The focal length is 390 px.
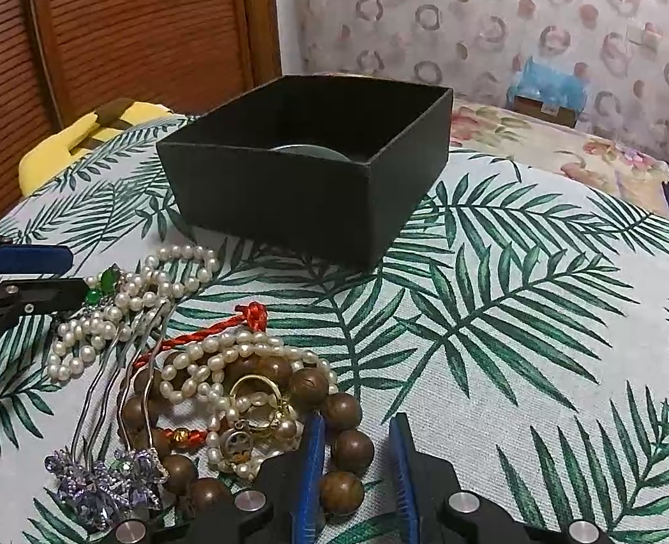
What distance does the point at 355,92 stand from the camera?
25.3 centimetres

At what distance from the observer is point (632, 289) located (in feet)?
0.536

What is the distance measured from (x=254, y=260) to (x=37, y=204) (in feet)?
0.968

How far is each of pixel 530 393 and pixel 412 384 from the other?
4.5 cm

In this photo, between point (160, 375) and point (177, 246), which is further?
point (177, 246)

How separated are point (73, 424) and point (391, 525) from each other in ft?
0.444

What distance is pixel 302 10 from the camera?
1905 mm

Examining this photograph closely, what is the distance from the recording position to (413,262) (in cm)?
18.7

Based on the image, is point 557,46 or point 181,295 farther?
point 557,46

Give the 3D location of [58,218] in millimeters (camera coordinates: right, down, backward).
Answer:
(-236, -55, -275)

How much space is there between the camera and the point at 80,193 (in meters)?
0.305

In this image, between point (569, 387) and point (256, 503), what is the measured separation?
12.2 cm

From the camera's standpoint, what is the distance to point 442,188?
239 millimetres

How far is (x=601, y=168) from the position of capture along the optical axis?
89.2 cm

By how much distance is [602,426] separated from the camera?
0.113 meters

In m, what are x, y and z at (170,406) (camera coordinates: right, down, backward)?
(-0.064, 0.050, -0.136)

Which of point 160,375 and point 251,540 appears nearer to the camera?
point 251,540

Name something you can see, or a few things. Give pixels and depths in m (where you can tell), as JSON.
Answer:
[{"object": "wooden bead bracelet", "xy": [309, 385]}, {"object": "gold ring", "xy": [258, 391]}, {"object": "leaf-print cloth", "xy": [551, 347], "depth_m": 0.143}, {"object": "pearl necklace", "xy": [130, 308]}, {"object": "black open box", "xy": [309, 187], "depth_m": 0.164}, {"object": "yellow plush toy", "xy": [105, 123], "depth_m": 0.632}]
